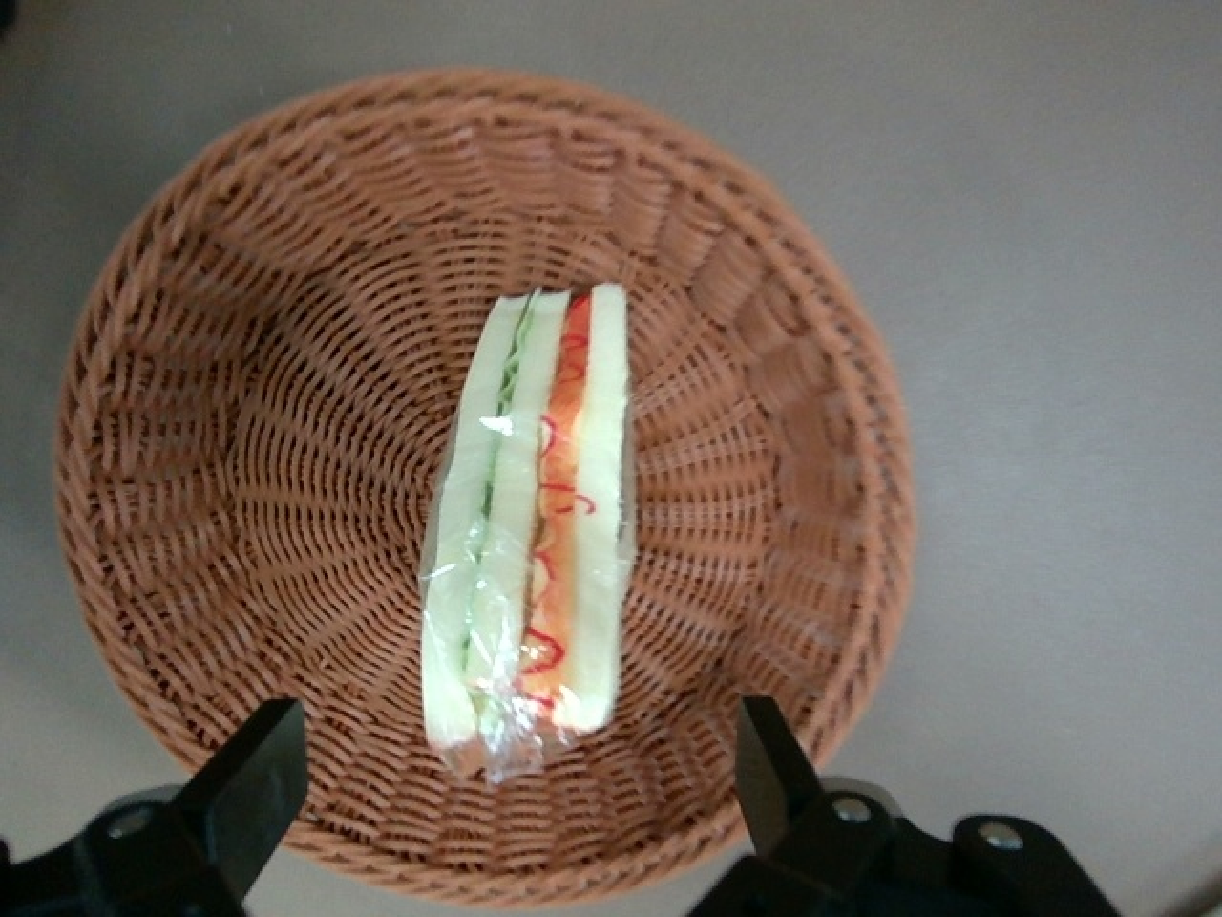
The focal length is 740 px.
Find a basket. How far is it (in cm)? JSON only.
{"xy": [230, 440], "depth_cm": 29.3}
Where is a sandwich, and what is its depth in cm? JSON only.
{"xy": [535, 526], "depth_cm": 19.9}
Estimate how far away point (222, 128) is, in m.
0.28
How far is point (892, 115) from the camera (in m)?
0.26
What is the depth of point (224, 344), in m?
0.27
